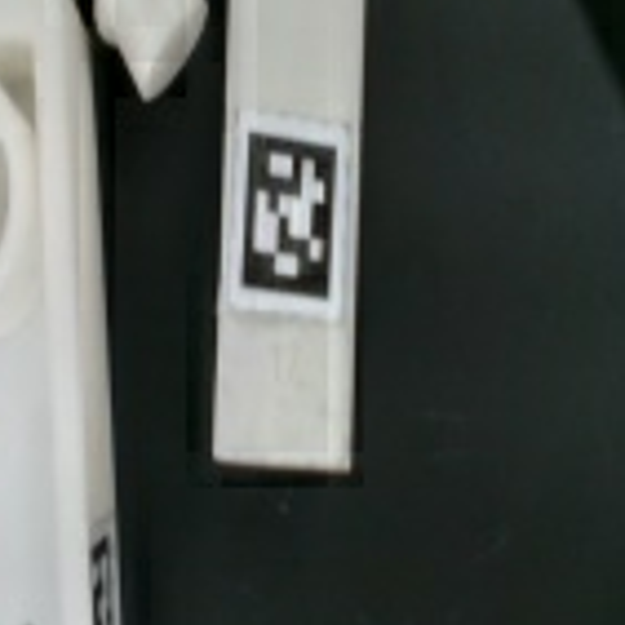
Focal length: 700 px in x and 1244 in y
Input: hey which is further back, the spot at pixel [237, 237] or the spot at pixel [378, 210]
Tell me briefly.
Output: The farther one is the spot at pixel [378, 210].
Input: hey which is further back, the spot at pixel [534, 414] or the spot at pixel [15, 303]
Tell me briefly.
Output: The farther one is the spot at pixel [534, 414].
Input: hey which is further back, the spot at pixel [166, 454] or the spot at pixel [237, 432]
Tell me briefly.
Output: The farther one is the spot at pixel [166, 454].
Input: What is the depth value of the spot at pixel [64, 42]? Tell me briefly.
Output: I'd estimate 151 millimetres.
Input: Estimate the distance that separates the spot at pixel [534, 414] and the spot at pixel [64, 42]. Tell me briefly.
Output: Looks like 129 millimetres.
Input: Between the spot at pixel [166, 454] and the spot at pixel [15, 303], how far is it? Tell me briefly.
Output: Somewhere around 42 millimetres.
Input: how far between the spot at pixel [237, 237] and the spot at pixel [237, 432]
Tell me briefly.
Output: roughly 24 millimetres
